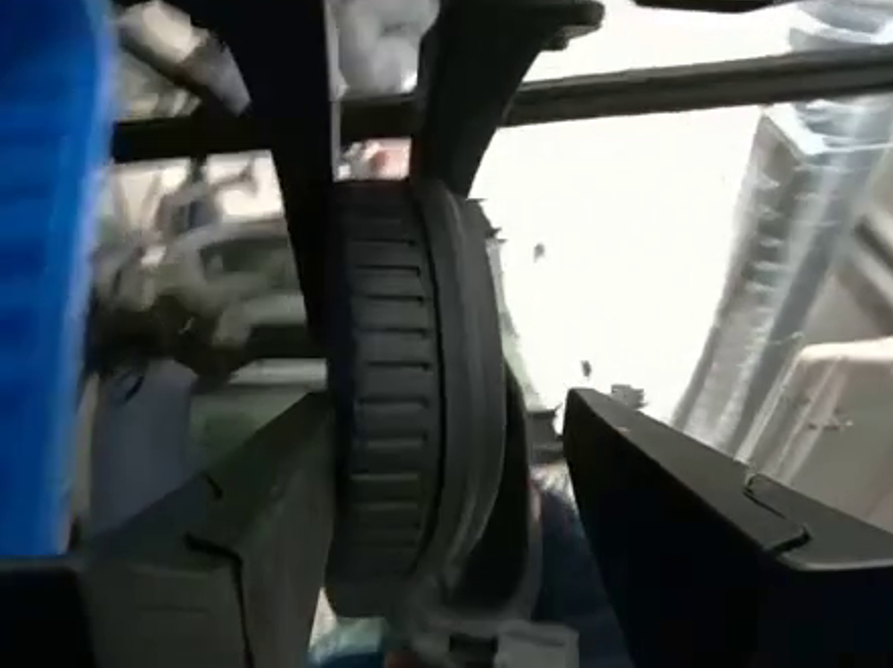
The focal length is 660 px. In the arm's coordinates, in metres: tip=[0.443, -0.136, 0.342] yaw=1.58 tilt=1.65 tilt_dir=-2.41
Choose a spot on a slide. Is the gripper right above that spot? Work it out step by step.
Slide: pixel (401, 345)
Where the gripper would land: (455, 424)
Error right in the image ≈ -0.015 m
Error up in the image ≈ 0.000 m
Image right, in the arm's axes = (cos(yaw), sin(yaw)) = (cos(1.58), sin(1.58)) = (-0.009, 1.000)
Image up, in the arm's axes = (-sin(yaw), cos(yaw)) = (-1.000, -0.009)
Move = error right * image right + error up * image up = -0.015 * (-0.009, 1.000) + 0.000 * (-1.000, -0.009) = (0.000, -0.015) m
Goal = tip + move = (0.443, -0.136) + (0.000, -0.015) = (0.443, -0.151) m
Length of the move = sqrt(0.000^2 + (-0.015)^2) = 0.015 m
Lined up (within 0.02 m)? 0.015 < 0.02, so yes
